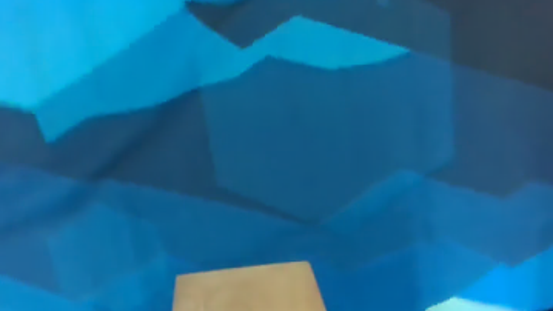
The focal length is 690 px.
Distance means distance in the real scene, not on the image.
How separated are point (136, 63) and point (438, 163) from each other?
0.726 ft

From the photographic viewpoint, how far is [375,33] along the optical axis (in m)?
0.46

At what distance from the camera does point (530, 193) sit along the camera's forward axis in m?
0.51

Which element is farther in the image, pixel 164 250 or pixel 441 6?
pixel 164 250

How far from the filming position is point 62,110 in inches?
18.11

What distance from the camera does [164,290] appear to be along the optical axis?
51.1 centimetres

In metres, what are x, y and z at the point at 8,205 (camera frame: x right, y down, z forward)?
(-0.186, 0.035, 0.478)

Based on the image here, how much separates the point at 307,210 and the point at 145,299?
13.8 cm

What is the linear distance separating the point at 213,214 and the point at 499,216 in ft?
0.69

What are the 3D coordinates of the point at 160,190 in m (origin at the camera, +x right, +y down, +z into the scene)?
(-0.081, 0.024, 0.485)

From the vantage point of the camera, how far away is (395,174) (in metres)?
0.50

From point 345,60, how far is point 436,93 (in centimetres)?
6.8

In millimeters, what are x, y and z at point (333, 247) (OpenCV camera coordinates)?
(42, 68, 512)

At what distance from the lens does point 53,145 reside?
0.47m

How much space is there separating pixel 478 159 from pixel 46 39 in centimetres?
30.5

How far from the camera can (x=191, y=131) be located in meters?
0.47

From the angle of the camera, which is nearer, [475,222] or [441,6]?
[441,6]

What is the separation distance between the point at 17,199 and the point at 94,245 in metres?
0.06

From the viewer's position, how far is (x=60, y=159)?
47.1cm

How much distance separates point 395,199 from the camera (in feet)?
1.65
